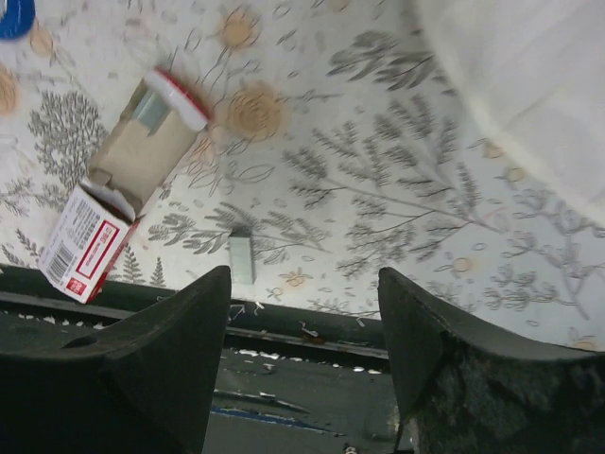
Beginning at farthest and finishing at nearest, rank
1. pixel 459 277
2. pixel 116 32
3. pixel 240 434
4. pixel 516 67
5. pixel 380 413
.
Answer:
pixel 240 434
pixel 380 413
pixel 459 277
pixel 116 32
pixel 516 67

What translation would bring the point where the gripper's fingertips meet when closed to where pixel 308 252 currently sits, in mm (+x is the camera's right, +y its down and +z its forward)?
(2, -7, 66)

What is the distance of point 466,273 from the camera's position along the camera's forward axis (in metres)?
0.21

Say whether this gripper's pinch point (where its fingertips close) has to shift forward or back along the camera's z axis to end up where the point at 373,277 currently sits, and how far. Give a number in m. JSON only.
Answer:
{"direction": "forward", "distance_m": 0.067}

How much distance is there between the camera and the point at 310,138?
0.620ft

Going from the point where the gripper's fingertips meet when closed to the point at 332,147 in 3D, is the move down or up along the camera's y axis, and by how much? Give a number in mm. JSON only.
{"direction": "up", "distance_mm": 62}

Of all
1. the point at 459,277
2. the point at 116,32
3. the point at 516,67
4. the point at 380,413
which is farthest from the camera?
the point at 380,413

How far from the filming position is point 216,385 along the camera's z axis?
0.27 meters

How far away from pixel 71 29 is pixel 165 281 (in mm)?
146

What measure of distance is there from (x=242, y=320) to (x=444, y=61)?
18.8cm

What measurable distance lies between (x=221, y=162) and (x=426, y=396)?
154mm

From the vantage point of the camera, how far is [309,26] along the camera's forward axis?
0.17m

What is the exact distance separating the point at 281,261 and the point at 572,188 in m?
0.15

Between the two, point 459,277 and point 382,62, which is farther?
point 459,277

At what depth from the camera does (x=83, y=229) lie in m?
0.21

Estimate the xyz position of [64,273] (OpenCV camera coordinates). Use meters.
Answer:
(-0.145, 0.025, 0.220)

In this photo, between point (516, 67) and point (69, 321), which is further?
point (69, 321)

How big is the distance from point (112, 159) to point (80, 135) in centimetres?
2.2

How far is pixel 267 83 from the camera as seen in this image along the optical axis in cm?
18.1

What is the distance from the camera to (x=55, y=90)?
0.20 metres

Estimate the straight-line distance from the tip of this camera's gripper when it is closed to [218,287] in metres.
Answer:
0.04

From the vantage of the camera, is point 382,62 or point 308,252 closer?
point 382,62

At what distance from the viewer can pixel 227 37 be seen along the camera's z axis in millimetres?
175

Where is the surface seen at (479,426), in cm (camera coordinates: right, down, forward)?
(3.1, 3.5, 6.5)

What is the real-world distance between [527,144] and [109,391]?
0.19m

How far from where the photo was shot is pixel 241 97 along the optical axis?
0.607 feet

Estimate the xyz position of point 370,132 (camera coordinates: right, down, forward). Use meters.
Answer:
(0.032, -0.049, 0.184)
